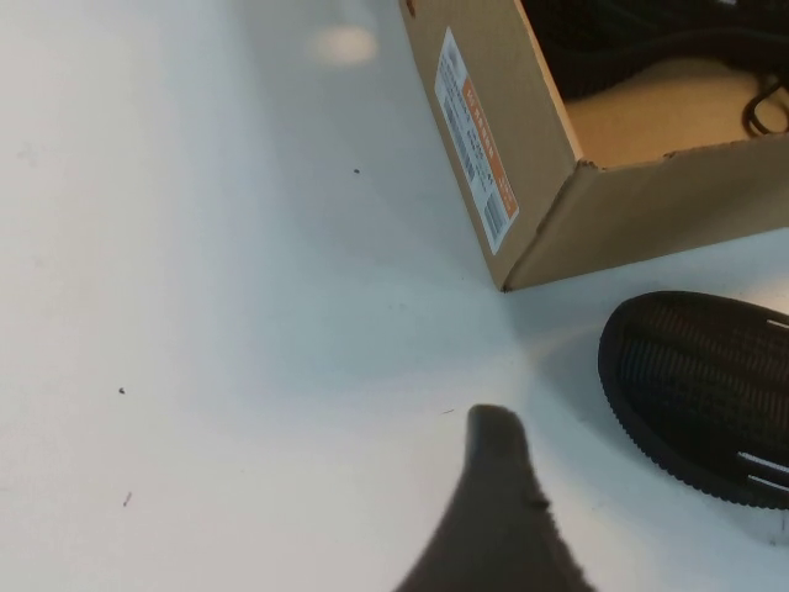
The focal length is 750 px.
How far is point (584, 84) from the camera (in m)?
0.432
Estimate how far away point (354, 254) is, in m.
0.393
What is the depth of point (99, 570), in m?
0.325
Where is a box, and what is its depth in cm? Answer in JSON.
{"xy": [639, 172], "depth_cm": 27.3}
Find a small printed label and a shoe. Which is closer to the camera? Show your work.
Small printed label: pixel (470, 130), depth ≈ 37.3 cm
Shoe: pixel (694, 364), depth ≈ 33.7 cm
Compare the depths: 33.7 < 37.3
Closer to the camera: shoe
